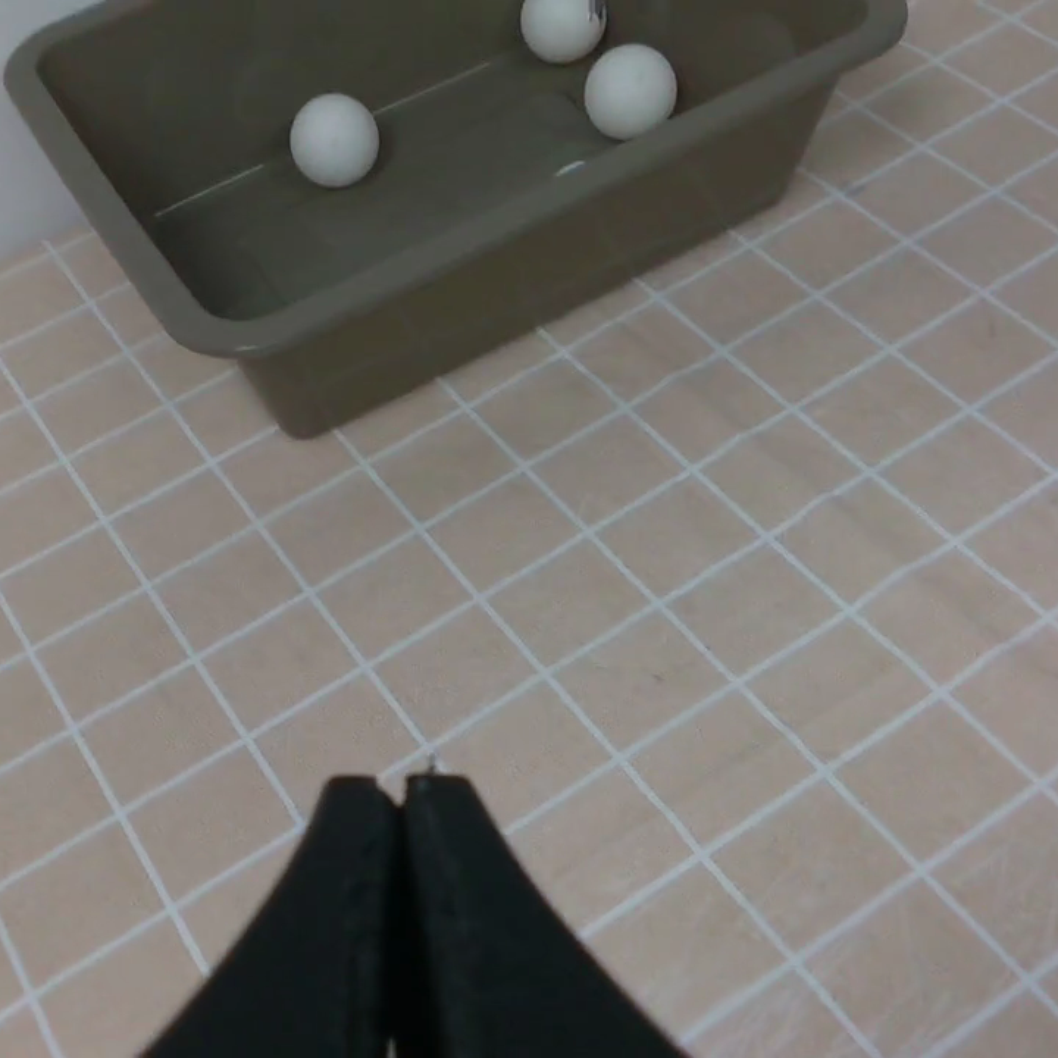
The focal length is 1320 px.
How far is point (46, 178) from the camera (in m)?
0.598
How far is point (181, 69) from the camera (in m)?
0.581
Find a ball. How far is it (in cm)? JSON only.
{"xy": [335, 127], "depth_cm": 57.3}
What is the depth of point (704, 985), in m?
0.373
